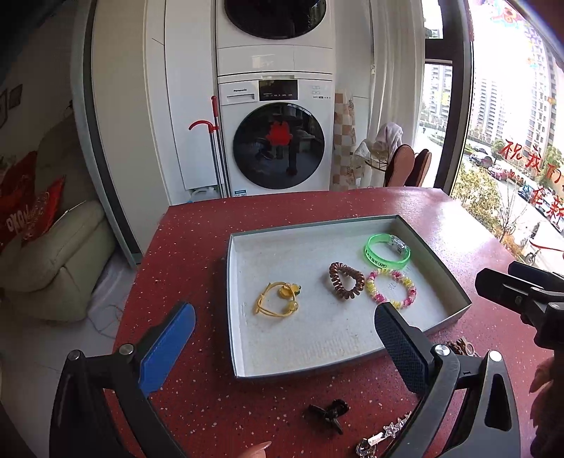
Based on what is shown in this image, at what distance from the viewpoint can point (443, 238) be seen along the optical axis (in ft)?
1.164

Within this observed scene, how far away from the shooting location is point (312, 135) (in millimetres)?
1080

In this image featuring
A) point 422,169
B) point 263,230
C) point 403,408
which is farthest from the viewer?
point 422,169

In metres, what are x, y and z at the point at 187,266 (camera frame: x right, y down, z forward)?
(-0.152, 0.041, 0.317)

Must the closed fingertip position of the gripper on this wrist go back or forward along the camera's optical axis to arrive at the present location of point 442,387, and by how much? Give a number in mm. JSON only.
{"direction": "back", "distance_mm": 88}

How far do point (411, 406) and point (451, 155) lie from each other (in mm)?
1109

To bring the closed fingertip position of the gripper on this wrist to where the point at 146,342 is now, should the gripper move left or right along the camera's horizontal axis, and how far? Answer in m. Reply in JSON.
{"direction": "left", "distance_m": 0.055}

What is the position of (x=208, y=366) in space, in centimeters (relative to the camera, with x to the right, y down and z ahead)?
(-8.3, 13.6, 19.7)

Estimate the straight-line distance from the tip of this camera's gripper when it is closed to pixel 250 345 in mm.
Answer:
123

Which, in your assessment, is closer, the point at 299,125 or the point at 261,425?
the point at 261,425

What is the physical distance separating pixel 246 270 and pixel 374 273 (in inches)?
7.01

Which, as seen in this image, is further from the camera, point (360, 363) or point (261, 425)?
point (360, 363)

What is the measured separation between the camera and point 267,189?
1.248 metres

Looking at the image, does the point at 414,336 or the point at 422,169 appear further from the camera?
the point at 422,169

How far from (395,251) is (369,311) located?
0.443 feet

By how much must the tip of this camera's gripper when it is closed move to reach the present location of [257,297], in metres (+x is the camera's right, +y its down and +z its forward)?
(-0.034, 0.037, 0.138)

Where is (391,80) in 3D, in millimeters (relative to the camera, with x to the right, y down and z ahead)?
(567, -853, 812)

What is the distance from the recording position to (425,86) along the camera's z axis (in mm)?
819

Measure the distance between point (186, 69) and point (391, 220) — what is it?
1.124 metres

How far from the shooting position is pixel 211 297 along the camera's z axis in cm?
27.3

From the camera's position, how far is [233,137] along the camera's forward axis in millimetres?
1014

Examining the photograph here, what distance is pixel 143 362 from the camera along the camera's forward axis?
0.057 m

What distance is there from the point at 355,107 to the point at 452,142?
639 mm

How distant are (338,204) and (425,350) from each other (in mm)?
416

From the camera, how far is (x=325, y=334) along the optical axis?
224 mm

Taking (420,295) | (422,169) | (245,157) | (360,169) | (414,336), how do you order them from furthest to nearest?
(245,157) → (360,169) → (422,169) → (420,295) → (414,336)

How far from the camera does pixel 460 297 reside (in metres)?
0.215
